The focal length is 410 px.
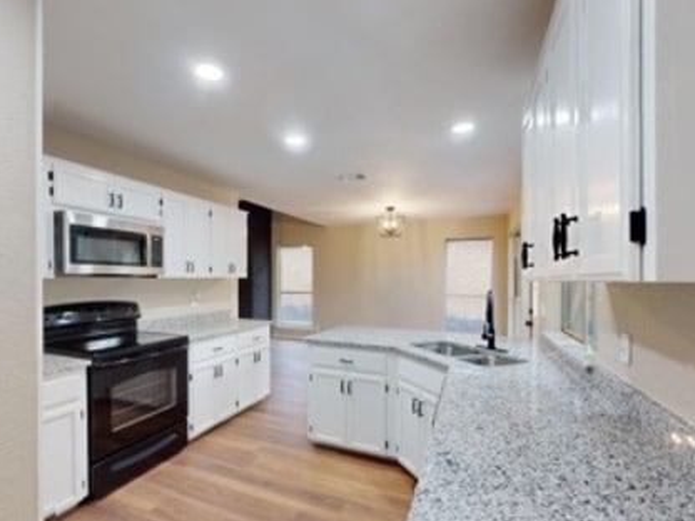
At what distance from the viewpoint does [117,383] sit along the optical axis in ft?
8.03

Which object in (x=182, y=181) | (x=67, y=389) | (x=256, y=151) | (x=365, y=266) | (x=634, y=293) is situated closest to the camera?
(x=634, y=293)

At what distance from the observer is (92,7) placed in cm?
155

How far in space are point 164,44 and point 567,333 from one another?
2.82 m

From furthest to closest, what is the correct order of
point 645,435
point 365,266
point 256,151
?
point 365,266 → point 256,151 → point 645,435

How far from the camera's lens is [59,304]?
278 cm

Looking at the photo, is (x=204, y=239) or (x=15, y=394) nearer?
(x=15, y=394)

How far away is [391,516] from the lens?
2.28 metres

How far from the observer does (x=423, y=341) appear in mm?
3026

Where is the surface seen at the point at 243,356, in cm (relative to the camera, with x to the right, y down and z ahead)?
(-106, 97, 394)

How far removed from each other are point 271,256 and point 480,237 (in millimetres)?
3954

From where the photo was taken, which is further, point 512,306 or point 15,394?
point 512,306

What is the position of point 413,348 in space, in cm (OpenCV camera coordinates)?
(44, 61, 278)

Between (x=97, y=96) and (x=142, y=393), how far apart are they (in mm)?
1926

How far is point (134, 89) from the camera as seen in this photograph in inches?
88.2

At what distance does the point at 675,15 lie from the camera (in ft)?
2.24

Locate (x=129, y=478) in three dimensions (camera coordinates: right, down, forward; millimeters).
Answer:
(-1435, 1431, 2493)

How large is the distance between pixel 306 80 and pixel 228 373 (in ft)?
8.69

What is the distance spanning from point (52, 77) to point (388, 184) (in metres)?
3.22

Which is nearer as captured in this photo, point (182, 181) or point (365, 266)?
point (182, 181)

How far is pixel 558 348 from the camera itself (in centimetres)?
237

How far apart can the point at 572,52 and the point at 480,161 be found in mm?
2753

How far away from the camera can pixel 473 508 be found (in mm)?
838
